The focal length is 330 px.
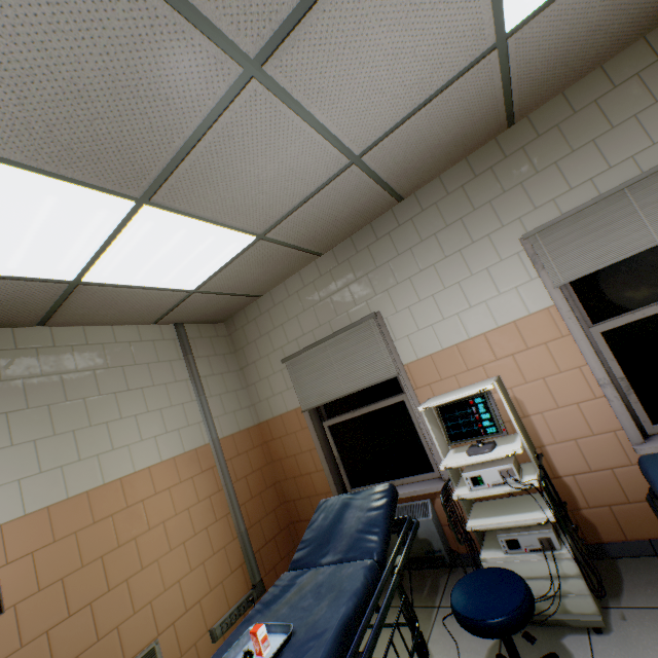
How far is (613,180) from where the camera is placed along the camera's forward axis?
2359mm

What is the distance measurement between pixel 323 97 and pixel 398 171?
108 cm

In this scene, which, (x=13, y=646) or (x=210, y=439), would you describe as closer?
(x=13, y=646)

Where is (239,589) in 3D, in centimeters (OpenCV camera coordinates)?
(-88, 256, 323)

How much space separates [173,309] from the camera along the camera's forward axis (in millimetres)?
3529

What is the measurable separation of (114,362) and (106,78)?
261 cm

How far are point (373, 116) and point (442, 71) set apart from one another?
17.1 inches

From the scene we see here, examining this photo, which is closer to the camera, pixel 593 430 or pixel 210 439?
pixel 593 430

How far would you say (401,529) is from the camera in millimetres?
2670

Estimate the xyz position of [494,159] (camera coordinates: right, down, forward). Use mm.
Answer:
(1380, -1415, 2752)

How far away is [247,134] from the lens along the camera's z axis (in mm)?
1779

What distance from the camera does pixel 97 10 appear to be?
1099 mm

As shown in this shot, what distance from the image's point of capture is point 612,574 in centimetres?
228

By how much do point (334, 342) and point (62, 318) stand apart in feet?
8.12

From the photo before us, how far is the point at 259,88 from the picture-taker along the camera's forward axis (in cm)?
157

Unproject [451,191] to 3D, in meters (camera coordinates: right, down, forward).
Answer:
(1.10, -1.22, 2.93)

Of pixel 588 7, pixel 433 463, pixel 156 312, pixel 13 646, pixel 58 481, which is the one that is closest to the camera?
pixel 588 7

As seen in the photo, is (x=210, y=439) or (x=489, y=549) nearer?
(x=489, y=549)

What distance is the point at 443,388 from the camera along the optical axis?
9.93 feet

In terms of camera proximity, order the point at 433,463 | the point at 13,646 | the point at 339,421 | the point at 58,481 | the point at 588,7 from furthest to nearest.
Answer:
the point at 339,421 → the point at 433,463 → the point at 58,481 → the point at 13,646 → the point at 588,7

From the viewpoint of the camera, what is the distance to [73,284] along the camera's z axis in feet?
8.11

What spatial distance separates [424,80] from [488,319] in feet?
5.98

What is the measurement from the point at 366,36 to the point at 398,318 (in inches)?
85.7
